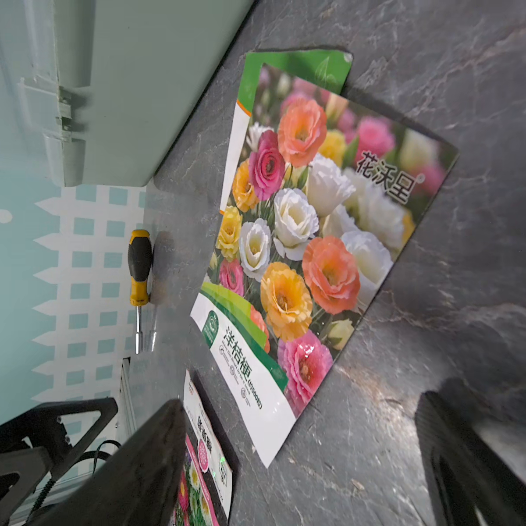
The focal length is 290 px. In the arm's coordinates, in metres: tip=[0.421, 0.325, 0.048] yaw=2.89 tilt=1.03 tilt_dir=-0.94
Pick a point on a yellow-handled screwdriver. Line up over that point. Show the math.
Yellow-handled screwdriver: pixel (140, 256)
Where the gripper would land: (369, 400)
Gap right in the picture ≈ -0.400 m
Gap up in the picture ≈ 0.086 m
Picture right, in the arm's axes = (cos(yaw), sin(yaw)) = (cos(2.89), sin(2.89)) = (-0.969, 0.249)
Picture up, in the arm's axes = (-sin(yaw), cos(yaw)) = (-0.249, -0.969)
Move = gap right × picture right + gap up × picture up = -0.400 × (-0.969, 0.249) + 0.086 × (-0.249, -0.969) = (0.366, -0.183) m
Goal = tip + move = (0.421, 0.325) + (0.366, -0.183) = (0.787, 0.142) m
Length of the move = √(0.366² + (-0.183)²) = 0.409 m
Lined up already (within 0.02 m)? 0.409 ≥ 0.02, so no
